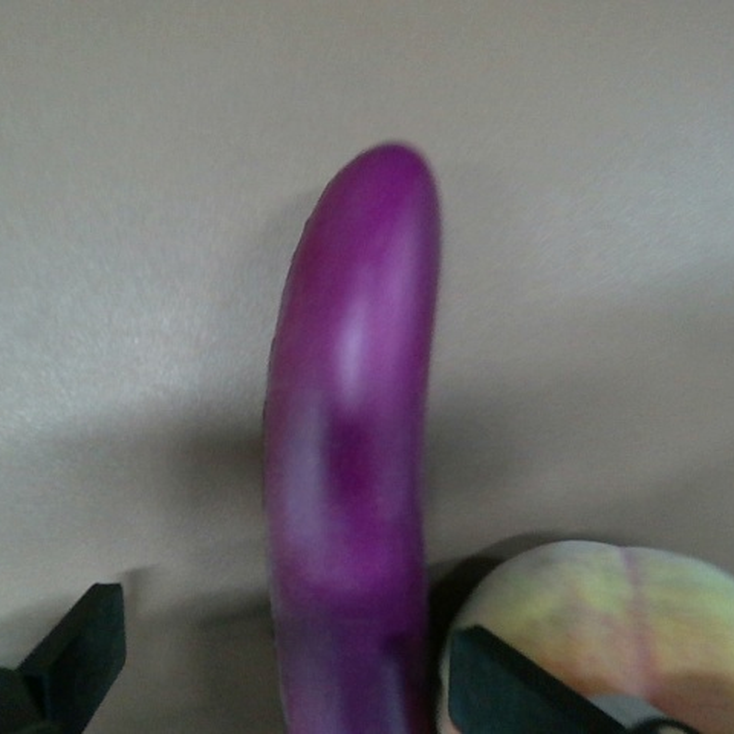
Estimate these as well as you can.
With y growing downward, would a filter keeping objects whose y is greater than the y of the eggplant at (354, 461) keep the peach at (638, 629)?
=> yes
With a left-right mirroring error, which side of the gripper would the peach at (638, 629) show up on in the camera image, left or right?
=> left
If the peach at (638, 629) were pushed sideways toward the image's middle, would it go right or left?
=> left
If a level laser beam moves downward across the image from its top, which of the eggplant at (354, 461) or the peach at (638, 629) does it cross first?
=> the eggplant
